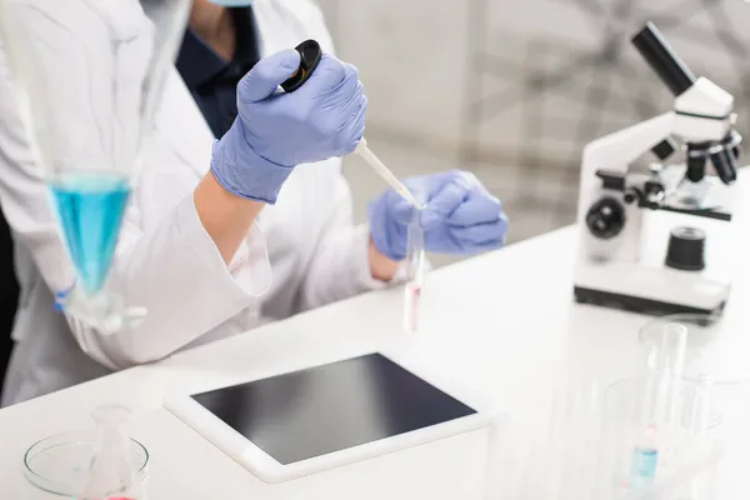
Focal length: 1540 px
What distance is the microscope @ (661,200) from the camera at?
Looks like 1.55 metres.
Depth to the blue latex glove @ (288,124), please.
Roughly 1.28 metres.
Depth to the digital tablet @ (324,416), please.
Roughly 1.33 metres from the viewpoint.
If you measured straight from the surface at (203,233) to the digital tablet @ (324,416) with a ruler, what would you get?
About 0.20 metres.
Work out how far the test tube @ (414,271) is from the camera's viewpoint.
About 1.51 metres from the camera.
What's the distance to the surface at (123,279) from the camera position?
Depth: 1.43 metres.
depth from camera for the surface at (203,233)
Roughly 1.38 metres.
